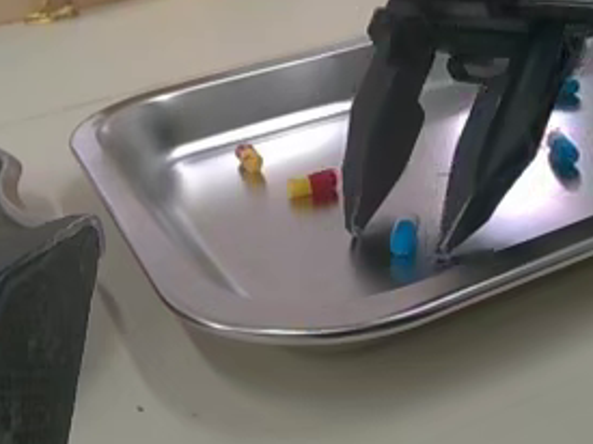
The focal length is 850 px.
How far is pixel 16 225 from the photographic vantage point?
0.950ft

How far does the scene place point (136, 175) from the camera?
343mm

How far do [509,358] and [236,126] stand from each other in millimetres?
201

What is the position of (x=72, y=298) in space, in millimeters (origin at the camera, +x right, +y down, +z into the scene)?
(-25, 8, 95)

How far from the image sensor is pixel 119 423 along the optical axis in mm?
208

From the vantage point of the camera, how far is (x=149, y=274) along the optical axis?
0.216 m

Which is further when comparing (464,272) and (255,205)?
(255,205)

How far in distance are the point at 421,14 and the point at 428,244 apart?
0.073 meters

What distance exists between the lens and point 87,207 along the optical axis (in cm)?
32.4

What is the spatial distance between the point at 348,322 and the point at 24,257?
0.116 meters

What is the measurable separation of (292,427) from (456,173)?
9.4 centimetres

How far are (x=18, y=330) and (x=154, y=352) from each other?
6.19 inches

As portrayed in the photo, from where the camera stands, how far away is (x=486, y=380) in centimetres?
20.1

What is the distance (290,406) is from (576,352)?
70mm

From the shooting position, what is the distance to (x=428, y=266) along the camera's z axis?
0.259 metres

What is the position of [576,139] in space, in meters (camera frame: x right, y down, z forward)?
(0.110, -0.033, 0.327)

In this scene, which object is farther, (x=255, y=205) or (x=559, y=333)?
(x=255, y=205)

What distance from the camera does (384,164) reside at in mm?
271

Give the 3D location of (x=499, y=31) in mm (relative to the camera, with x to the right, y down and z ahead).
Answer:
(61, -57, 248)

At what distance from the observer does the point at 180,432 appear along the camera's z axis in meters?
0.202
